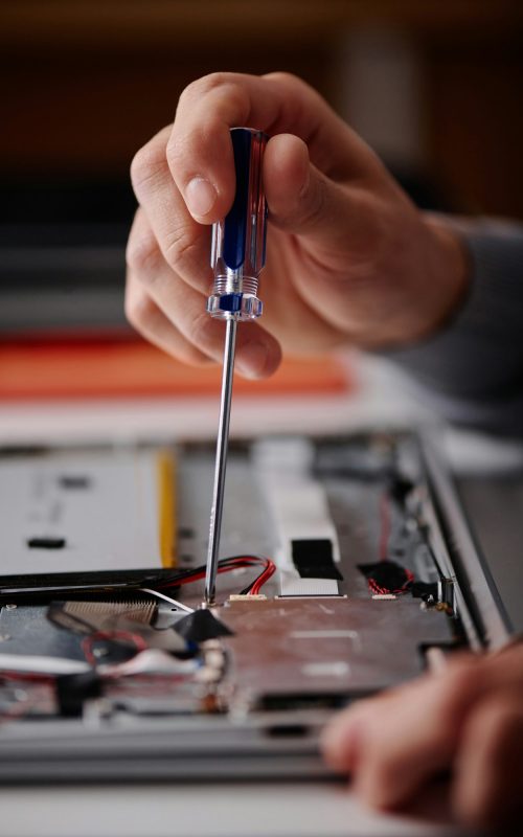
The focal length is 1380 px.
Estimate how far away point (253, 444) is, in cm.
63.3
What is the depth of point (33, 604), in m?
0.47
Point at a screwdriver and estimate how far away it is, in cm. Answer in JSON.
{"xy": [233, 299], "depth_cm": 46.4}
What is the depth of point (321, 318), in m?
0.63
